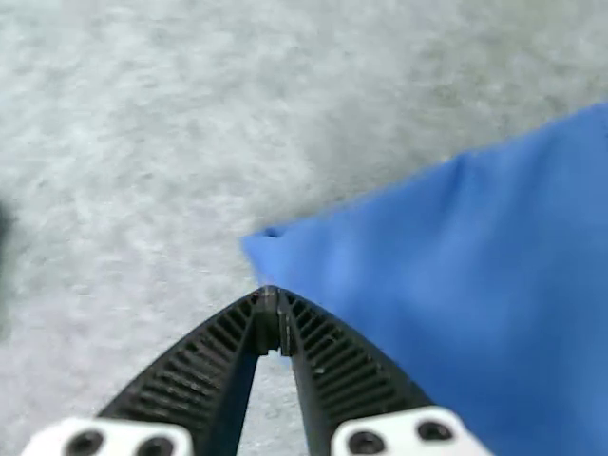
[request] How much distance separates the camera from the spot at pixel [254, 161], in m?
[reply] 0.172 m.
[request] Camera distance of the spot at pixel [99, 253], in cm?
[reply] 17.9 cm.
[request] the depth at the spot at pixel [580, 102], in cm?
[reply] 16.7 cm.
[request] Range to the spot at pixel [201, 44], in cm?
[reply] 16.5 cm.
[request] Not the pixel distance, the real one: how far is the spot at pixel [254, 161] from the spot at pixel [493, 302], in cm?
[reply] 11.0 cm.
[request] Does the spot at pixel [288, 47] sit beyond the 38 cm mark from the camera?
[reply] No.
